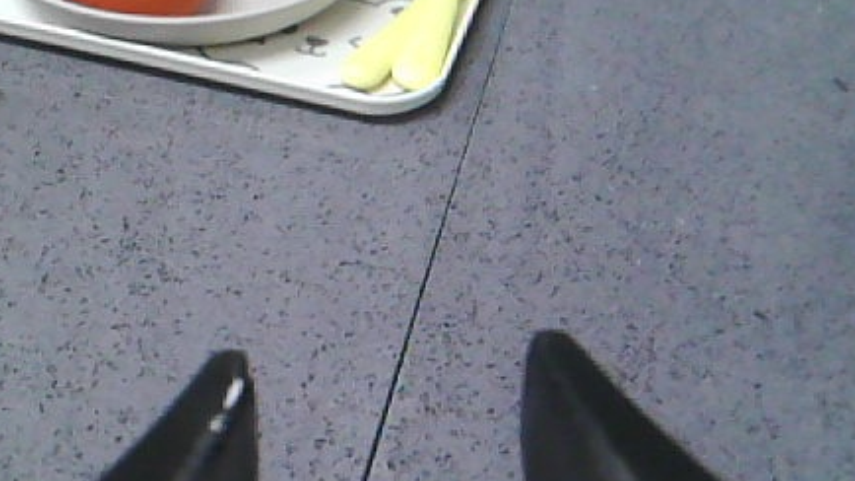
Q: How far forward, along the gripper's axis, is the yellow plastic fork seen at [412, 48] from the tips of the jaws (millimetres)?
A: Approx. 352 mm.
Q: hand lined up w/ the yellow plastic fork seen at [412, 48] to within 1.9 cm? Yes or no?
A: no
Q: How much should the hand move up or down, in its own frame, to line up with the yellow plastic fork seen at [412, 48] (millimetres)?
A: Down by 46 mm.
